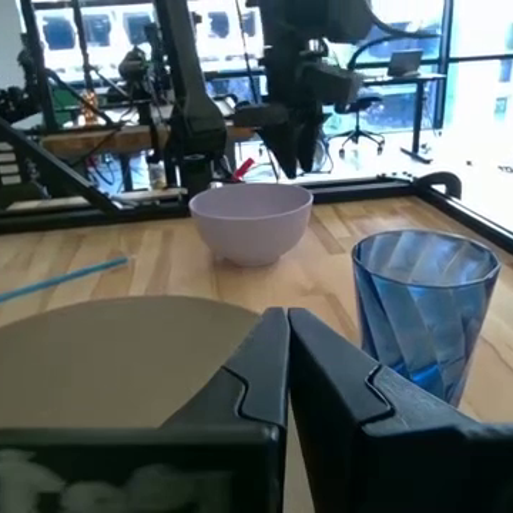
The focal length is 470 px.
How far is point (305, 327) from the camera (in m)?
0.09
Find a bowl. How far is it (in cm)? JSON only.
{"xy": [242, 205], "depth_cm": 62.0}
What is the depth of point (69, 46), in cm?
189.2
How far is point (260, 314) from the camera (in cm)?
46.0
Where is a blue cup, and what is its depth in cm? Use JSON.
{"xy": [426, 271], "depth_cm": 31.4}
